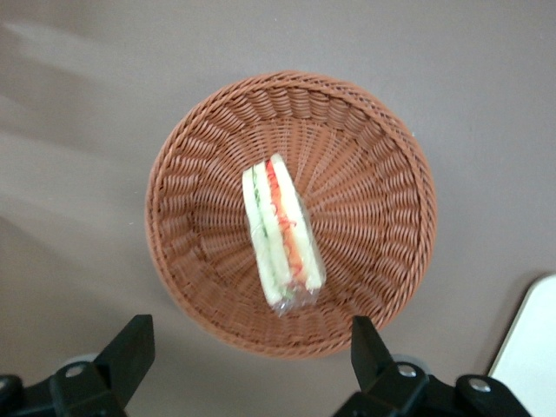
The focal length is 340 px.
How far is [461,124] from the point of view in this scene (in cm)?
36.6

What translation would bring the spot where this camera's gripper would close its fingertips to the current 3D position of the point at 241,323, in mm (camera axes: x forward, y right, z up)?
(211, -32, -71)

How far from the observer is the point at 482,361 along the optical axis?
1.329 feet

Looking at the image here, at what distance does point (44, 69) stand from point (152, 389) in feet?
1.358

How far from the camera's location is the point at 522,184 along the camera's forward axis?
0.372 metres

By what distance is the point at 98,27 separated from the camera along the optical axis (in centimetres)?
37.4

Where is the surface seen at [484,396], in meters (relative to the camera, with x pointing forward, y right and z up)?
(0.090, 0.055, -0.049)

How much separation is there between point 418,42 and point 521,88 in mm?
120

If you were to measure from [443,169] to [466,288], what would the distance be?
5.64 inches

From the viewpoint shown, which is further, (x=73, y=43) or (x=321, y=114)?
(x=73, y=43)

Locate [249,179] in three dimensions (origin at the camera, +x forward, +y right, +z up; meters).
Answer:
(0.338, -0.031, 0.034)

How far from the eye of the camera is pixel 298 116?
362mm

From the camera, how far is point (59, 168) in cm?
40.2

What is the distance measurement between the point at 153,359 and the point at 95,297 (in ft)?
1.084

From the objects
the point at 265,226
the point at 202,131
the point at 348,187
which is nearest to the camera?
the point at 265,226

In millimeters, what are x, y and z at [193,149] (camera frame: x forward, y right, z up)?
(352, -91, 66)

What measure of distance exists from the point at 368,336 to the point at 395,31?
34.5cm

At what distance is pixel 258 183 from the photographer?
331mm

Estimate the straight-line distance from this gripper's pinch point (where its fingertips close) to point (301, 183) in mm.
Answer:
223

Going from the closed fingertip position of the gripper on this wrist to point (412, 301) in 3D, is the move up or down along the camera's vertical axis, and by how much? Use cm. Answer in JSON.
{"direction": "down", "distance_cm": 5.3}

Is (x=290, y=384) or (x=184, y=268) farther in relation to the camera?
(x=290, y=384)

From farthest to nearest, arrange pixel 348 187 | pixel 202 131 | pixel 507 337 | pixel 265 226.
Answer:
1. pixel 507 337
2. pixel 348 187
3. pixel 202 131
4. pixel 265 226

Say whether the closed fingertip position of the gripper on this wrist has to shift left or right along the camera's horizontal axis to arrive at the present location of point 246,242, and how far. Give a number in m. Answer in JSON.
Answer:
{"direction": "left", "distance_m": 0.027}

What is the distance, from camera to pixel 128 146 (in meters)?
0.393

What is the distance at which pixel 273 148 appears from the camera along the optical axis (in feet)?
1.214

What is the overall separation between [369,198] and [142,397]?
0.388 m

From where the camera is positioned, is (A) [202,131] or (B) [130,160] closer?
(A) [202,131]
